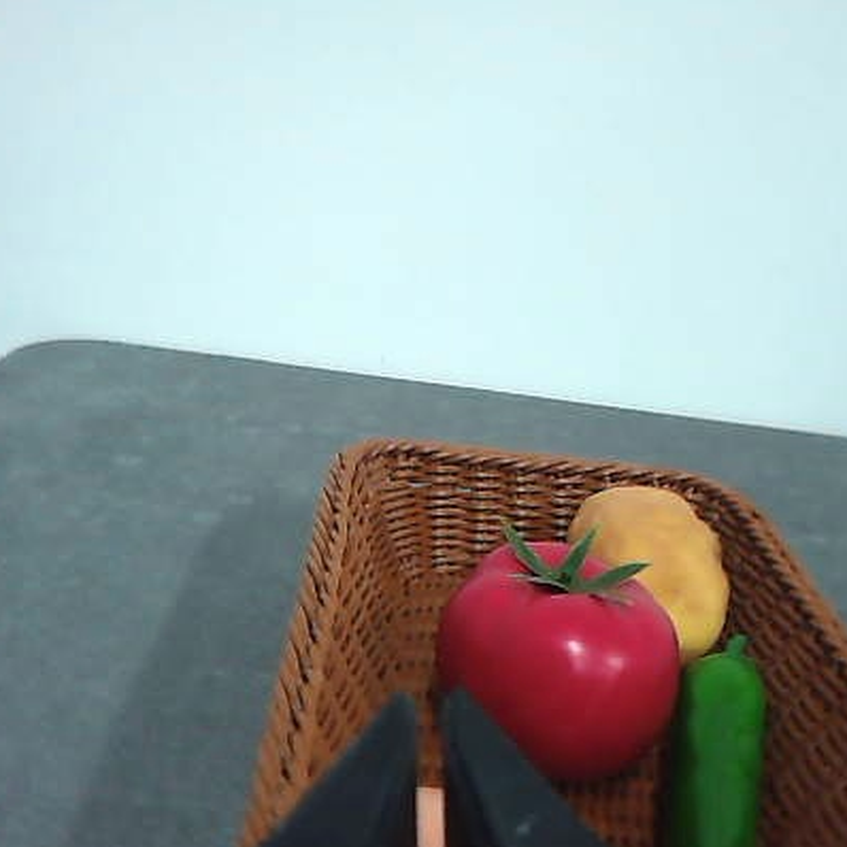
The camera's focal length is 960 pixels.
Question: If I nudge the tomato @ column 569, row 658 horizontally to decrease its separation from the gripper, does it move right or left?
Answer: left

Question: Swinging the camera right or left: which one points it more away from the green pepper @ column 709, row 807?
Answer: left

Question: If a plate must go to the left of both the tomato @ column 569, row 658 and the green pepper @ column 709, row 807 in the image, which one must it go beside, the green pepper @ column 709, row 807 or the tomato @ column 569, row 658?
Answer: the tomato

